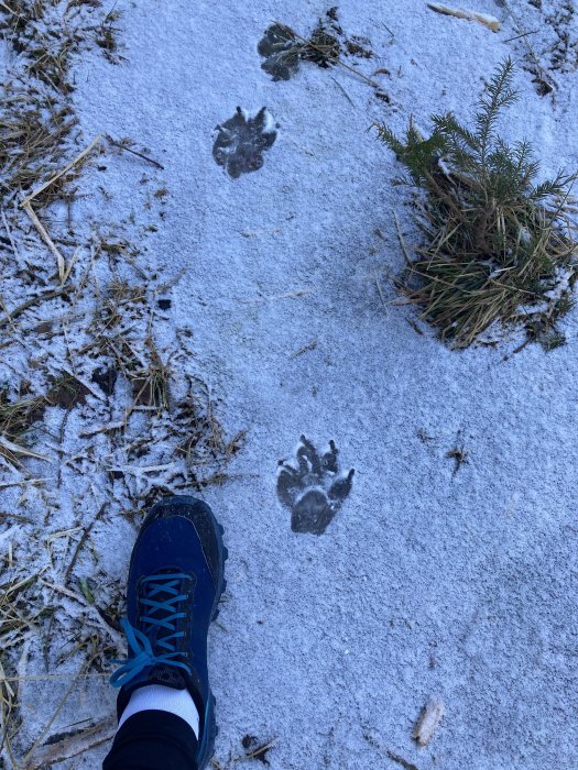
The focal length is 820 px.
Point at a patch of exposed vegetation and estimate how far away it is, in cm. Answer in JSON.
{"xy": [486, 227], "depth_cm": 87.2}
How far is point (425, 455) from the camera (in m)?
0.879
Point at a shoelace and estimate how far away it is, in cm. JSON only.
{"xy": [150, 620], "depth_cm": 83.3}
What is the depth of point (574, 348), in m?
0.901
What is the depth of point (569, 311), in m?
0.907
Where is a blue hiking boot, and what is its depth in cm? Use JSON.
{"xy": [174, 606], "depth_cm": 84.5}
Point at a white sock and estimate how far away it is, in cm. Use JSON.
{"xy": [163, 704], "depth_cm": 80.0}
